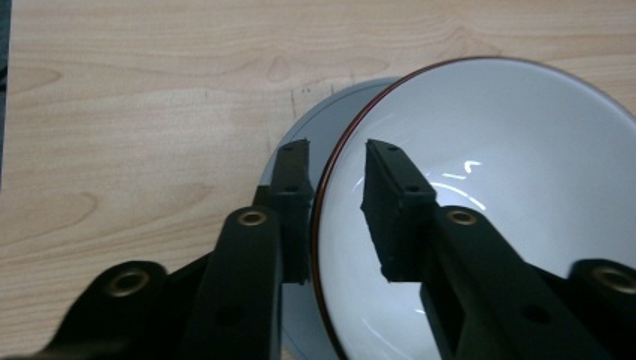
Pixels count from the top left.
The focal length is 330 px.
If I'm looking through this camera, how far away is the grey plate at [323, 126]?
~16.0 cm.
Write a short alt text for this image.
A black two-jawed gripper straddles the rim of a white bowl with a brown edge.
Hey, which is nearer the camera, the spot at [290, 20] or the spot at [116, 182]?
The spot at [116, 182].
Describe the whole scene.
A black gripper reaches in from the bottom of the view, with one jaw on each side of a shiny white bowl's brown rim. The bowl sits over a round, flat-looking grey item on a pale wood-grain tabletop. Bright reflections show on the inside of the bowl.
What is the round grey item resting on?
A light wood-grain surface
